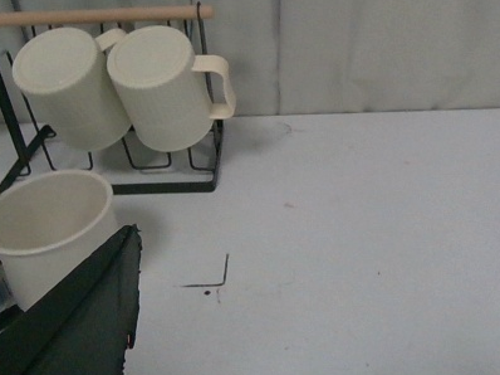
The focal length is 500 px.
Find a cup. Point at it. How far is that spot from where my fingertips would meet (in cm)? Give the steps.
Where the fingertips would meet: pixel (322, 228), depth: about 10.0 cm
Cup: pixel (155, 68), depth: about 43.4 cm
Forward = object depth - fingertip depth = 43.4 - 10.0 = 33.4 cm
Right of the fingertips: about -11.9 cm
Down from the fingertips: about -6.3 cm
Straight-line distance = sqrt(forward^2 + right^2 + down^2) = sqrt(33.4^2 + (-11.9)^2 + (-6.3)^2) = 36.0 cm
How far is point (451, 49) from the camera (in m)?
0.605
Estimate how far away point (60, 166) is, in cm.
56.0
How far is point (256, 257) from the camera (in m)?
0.447
